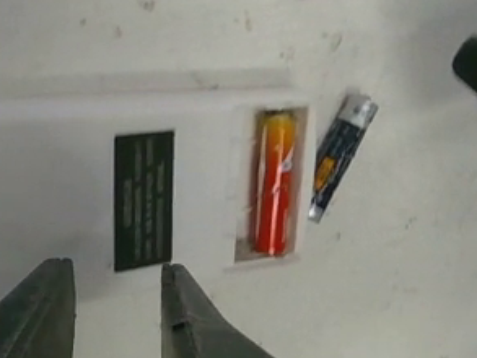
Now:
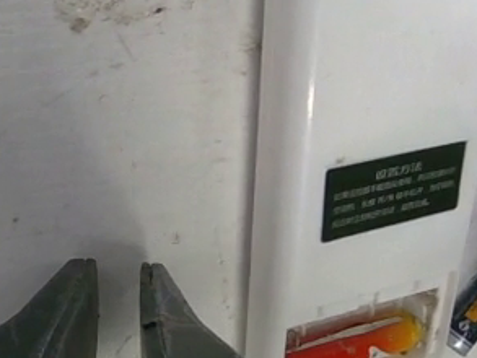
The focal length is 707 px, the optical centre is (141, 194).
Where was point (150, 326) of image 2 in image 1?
on the gripper
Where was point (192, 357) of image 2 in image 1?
on the gripper
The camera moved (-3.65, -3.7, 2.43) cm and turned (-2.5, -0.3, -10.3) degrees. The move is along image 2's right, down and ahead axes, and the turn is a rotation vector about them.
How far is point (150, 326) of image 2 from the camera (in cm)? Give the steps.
In image 1: it moves with the camera, so can't triangulate
Estimated depth ≈ 10.7 cm
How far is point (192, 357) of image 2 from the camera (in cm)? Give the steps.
In image 1: it moves with the camera, so can't triangulate
Estimated depth ≈ 9.2 cm
